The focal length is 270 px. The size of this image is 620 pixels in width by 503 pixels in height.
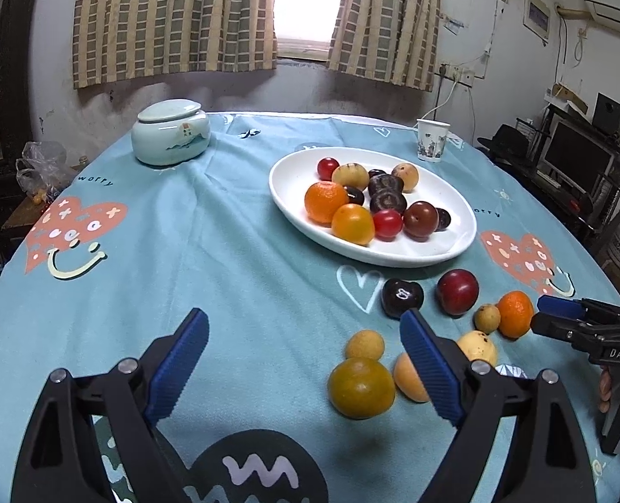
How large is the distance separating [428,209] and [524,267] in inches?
6.73

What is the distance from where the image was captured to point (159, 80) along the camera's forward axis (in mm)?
823

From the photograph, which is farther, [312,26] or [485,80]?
[485,80]

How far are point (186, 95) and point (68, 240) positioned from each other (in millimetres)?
957

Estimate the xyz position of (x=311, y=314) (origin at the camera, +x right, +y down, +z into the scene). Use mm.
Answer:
(1, 47, 203)

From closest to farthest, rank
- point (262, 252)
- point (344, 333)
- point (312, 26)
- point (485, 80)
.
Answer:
point (344, 333), point (262, 252), point (312, 26), point (485, 80)

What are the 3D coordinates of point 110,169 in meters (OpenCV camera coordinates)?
(-0.310, -0.122, 0.327)

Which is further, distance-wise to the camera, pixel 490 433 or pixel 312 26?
pixel 312 26

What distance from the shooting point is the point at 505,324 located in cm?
19.4

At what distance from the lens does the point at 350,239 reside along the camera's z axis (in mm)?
248

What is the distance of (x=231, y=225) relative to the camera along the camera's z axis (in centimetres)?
26.8

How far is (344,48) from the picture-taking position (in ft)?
2.603

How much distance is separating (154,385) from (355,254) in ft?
0.634

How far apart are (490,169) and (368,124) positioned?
1.049ft

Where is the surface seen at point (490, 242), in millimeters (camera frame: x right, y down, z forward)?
(242, -9, 309)

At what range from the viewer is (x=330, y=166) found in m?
0.350

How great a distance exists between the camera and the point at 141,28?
0.630m

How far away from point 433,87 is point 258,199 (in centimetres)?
115.9

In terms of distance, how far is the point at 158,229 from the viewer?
25.0 centimetres

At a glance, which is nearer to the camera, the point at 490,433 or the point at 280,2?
the point at 490,433

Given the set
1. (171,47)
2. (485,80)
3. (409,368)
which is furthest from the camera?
(485,80)

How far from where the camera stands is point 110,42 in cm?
57.2

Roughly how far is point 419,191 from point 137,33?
44.96 inches
